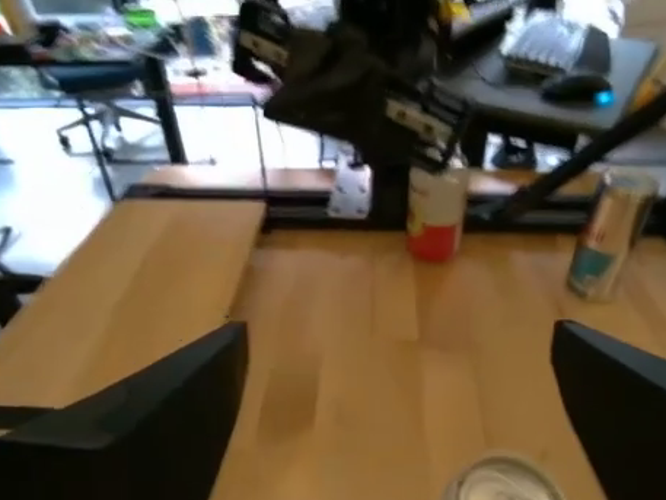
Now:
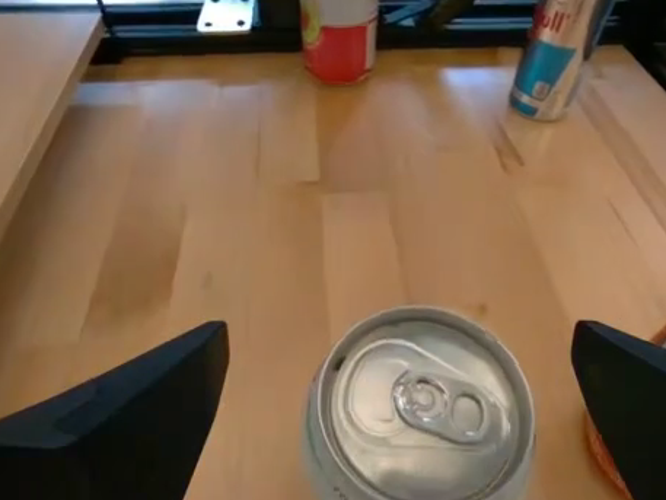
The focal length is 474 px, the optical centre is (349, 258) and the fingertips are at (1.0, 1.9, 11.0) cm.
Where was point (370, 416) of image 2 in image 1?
out of view
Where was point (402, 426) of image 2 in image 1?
out of view
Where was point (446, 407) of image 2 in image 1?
out of view
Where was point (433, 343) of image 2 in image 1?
[516, 478]
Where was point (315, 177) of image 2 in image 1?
[415, 337]
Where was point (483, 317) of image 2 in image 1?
[544, 461]
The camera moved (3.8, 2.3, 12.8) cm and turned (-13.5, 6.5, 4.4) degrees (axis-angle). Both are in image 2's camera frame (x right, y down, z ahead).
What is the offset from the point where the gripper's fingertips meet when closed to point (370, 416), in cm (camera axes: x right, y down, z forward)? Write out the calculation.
Same point in image 1: out of view, so can't triangulate
Depth: about 11.7 cm
Right of the camera = (x - centre x) * depth / focal length = (370 - 349) * 11.7 / 474 = 0.5 cm
Down from the camera = (y - centre y) * depth / focal length = (416 - 258) * 11.7 / 474 = 3.9 cm
From the fingertips = (right, down, depth) - fingertips = (0.5, 3.9, 11.7) - (1.0, 1.9, 11.0) = (-0.5, 2.0, 0.7) cm
Between the fingers? no
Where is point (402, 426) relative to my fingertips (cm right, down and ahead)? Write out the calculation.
Same point in image 1: out of view, so can't triangulate
Depth: about 11.5 cm
Right of the camera = (x - centre x) * depth / focal length = (402 - 349) * 11.5 / 474 = 1.3 cm
Down from the camera = (y - centre y) * depth / focal length = (426 - 258) * 11.5 / 474 = 4.1 cm
From the fingertips = (right, down, depth) - fingertips = (1.3, 4.1, 11.5) - (1.0, 1.9, 11.0) = (0.3, 2.2, 0.5) cm
Between the fingers? no
